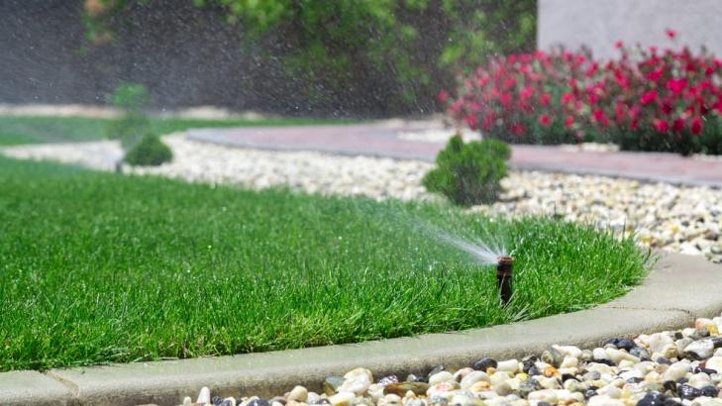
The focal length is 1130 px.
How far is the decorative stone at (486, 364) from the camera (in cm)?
310.0
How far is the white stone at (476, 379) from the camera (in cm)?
296.7
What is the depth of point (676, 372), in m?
3.039
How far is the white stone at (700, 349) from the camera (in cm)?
327.9
